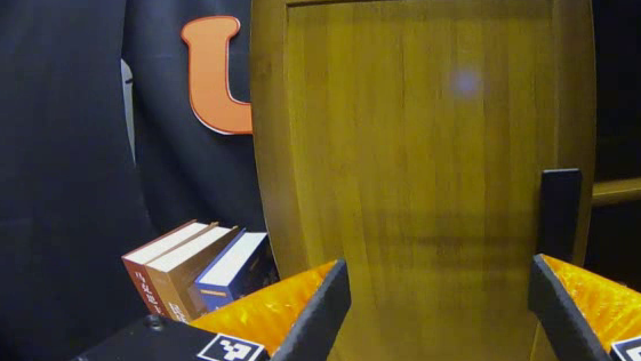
| pixel (421,247) depth | 28.4 centimetres. |
| pixel (328,283) depth | 14.5 centimetres. |
| pixel (361,310) depth | 33.0 centimetres. |
| pixel (329,280) depth | 14.8 centimetres. |
